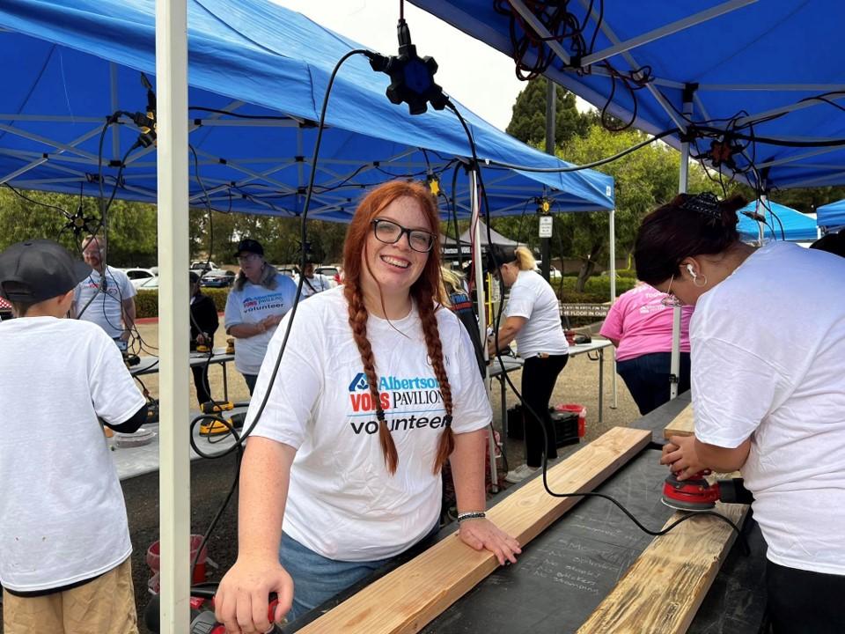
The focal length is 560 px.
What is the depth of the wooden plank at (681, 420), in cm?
242.0
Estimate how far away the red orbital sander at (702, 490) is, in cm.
168.6
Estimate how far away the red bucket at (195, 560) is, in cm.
283.8
